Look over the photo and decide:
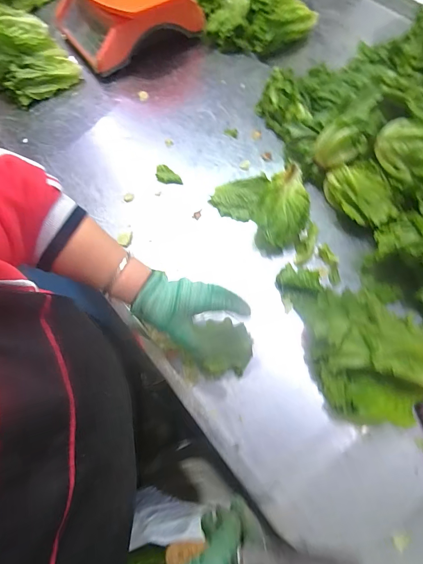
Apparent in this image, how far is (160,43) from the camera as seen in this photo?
767mm

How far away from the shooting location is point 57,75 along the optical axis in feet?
2.294

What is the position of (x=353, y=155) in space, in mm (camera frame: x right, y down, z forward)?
(241, -216, 524)

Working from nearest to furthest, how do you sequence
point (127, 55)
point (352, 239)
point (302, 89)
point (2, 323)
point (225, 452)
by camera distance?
point (2, 323) < point (225, 452) < point (352, 239) < point (302, 89) < point (127, 55)

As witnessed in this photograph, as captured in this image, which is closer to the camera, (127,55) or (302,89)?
(302,89)

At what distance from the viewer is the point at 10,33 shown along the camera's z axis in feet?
2.145

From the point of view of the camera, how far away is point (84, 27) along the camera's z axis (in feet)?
2.412

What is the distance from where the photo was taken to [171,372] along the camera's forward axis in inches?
17.60

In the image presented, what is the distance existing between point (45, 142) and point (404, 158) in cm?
68.1

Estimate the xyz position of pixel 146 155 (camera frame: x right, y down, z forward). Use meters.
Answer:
(-0.133, -0.258, 0.637)

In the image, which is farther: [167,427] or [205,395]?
[167,427]

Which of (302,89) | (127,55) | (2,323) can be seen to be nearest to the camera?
(2,323)

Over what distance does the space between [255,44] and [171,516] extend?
97.8cm

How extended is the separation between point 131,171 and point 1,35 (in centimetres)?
40.4

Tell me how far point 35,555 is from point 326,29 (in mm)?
1211

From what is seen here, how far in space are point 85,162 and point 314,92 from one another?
19.45 inches

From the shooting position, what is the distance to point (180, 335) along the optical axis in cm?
37.8

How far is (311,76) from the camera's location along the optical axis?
25.62 inches

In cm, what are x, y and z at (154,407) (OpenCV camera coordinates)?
(-22.0, 48.4, 122.3)

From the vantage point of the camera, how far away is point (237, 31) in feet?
2.430

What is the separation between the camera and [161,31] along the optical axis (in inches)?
29.26

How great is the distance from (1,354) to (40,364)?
25mm

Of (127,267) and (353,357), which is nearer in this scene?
(127,267)
